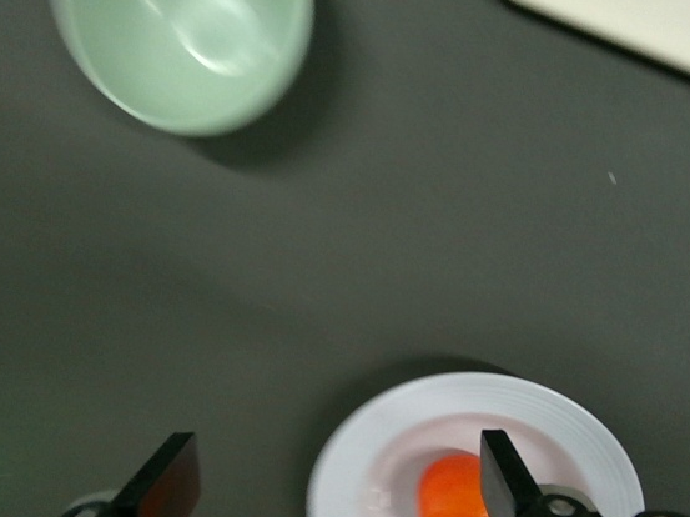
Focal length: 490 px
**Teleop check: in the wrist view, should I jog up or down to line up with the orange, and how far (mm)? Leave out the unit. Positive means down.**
+101

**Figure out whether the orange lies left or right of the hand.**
right

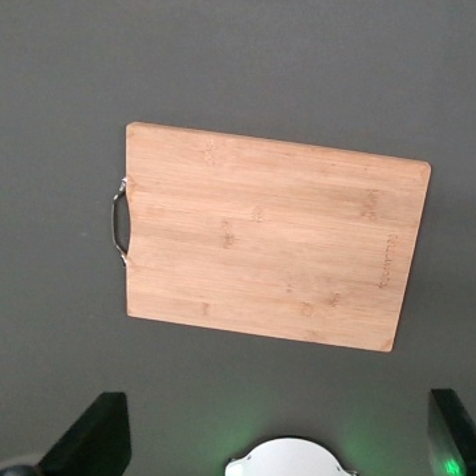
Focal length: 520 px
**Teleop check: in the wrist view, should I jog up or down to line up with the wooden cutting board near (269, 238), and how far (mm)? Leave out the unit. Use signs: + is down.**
-15

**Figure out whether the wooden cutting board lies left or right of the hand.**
left

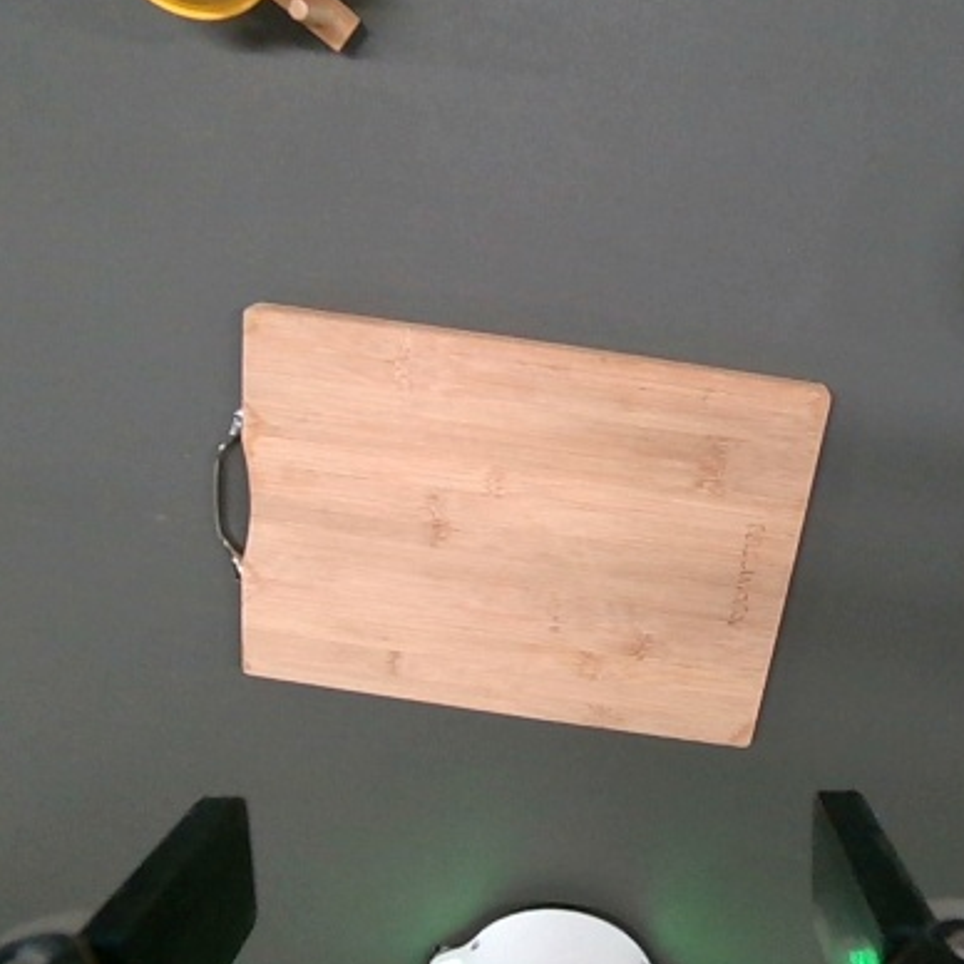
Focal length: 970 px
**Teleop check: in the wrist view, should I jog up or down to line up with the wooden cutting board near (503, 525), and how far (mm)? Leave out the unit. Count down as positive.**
-7

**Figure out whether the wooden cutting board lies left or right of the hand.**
left

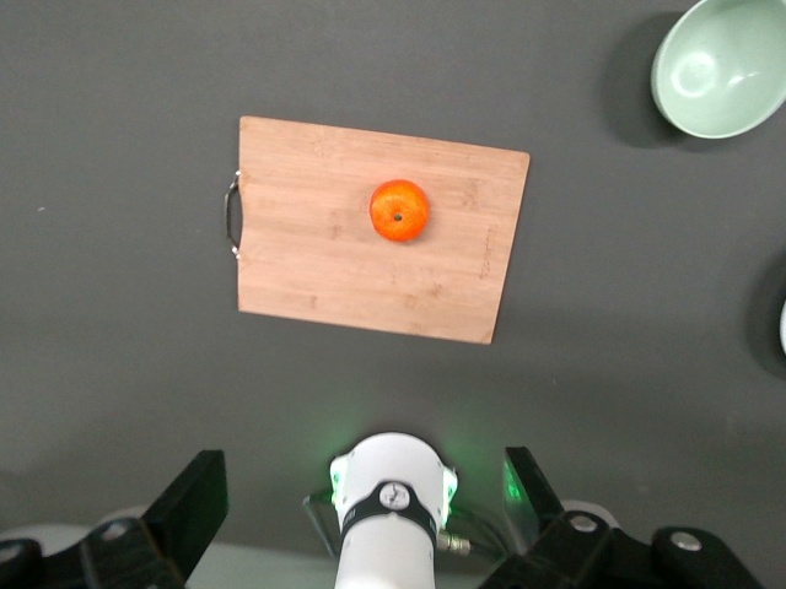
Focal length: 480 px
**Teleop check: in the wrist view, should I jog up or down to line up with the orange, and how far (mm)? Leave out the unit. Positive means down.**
-134

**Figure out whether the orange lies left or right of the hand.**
right

